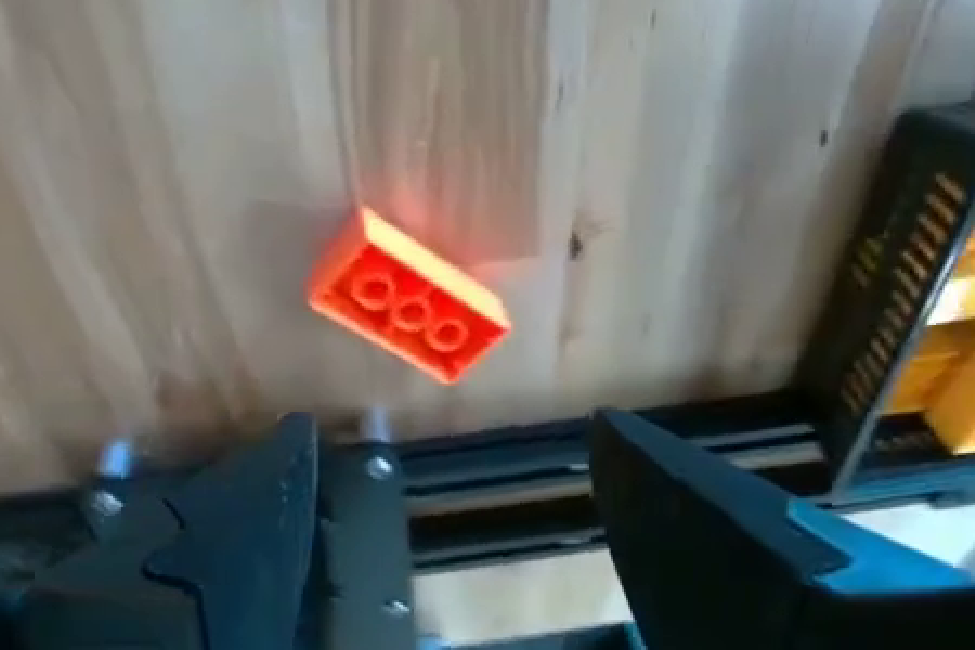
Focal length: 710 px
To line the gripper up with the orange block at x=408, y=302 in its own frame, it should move 0.6 centimeters left and 2.2 centimeters down.
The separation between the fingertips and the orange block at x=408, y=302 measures 12.9 centimeters.
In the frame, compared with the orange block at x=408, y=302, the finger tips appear lower.
